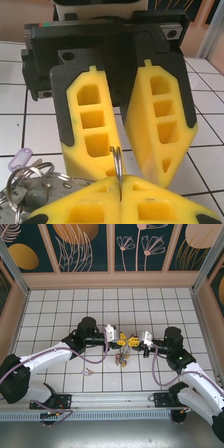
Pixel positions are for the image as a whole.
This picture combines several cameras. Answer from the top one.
What's the distance between the pale purple tag seen at column 20, row 161 and the surface at column 33, row 185?

roughly 25.7 centimeters

Could you check which is nearer to the camera, the surface at column 148, row 81 or the pale purple tag seen at column 20, row 161?

the surface at column 148, row 81

The surface at column 33, row 185 vs the surface at column 56, row 80, which is nearer the lens?

the surface at column 56, row 80

quick q: the surface at column 212, row 136 under 90 centimeters from the cam?

yes

How far is the surface at column 194, row 208 away from the surface at column 123, row 203?

roughly 2.0 centimeters

Is distance camera to the surface at column 40, row 17 smaller than 40 centimeters?

no

distance camera the surface at column 194, row 208

roughly 6.7 centimeters

